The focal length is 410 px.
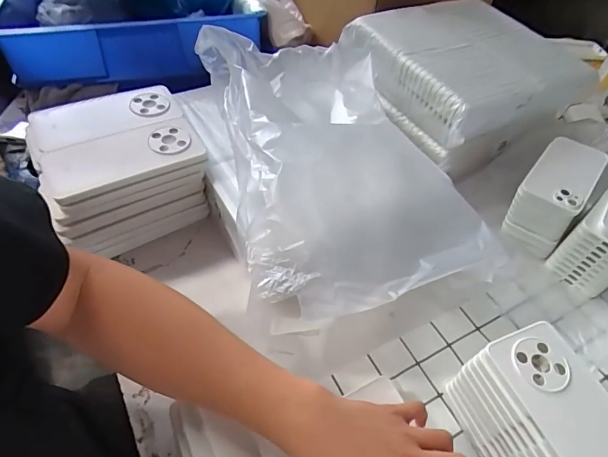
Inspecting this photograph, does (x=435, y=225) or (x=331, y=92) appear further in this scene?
(x=331, y=92)

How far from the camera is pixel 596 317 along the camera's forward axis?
1.628 feet

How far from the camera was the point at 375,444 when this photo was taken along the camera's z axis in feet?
0.987

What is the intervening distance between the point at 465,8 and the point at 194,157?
0.500 meters

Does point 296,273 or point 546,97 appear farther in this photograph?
point 546,97

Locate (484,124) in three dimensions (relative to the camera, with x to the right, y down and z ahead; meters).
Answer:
(0.253, -0.146, 0.565)

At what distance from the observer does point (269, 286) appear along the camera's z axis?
376 mm

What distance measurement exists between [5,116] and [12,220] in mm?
604

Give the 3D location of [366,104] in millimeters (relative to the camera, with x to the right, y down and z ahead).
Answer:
(86, -169, 558)

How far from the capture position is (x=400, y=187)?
455 millimetres

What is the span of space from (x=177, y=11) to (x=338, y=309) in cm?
60.7

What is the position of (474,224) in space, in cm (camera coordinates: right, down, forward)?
(19.1, -0.4, 45.0)

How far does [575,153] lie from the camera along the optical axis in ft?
1.694

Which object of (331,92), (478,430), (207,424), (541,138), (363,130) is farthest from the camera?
(541,138)

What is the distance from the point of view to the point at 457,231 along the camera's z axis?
0.448 m

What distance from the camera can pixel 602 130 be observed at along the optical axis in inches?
23.71

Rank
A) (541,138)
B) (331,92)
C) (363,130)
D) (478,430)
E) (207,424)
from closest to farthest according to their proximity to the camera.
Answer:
(207,424)
(478,430)
(363,130)
(331,92)
(541,138)

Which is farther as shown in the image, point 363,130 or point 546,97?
point 546,97

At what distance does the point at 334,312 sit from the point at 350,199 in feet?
0.394

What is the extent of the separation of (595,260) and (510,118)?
0.236 meters

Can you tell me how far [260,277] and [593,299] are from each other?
0.442 m

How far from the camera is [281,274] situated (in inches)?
14.96

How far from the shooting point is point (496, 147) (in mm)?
645
